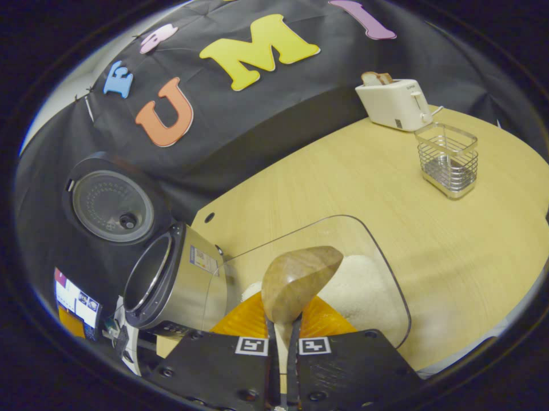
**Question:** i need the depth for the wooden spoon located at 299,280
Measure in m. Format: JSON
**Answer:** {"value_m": 0.086}

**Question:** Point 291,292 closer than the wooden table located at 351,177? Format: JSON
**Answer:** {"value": true}

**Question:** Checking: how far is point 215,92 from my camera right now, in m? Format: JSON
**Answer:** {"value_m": 0.550}

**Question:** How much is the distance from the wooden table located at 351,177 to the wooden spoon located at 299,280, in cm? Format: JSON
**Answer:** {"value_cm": 39.9}

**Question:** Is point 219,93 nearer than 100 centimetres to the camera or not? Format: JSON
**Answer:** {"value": true}

